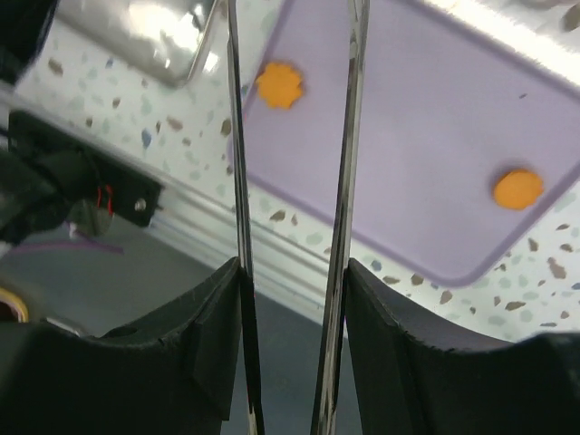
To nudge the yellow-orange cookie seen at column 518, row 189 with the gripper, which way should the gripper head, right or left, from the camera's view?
right
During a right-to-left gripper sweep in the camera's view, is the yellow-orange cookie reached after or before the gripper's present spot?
before
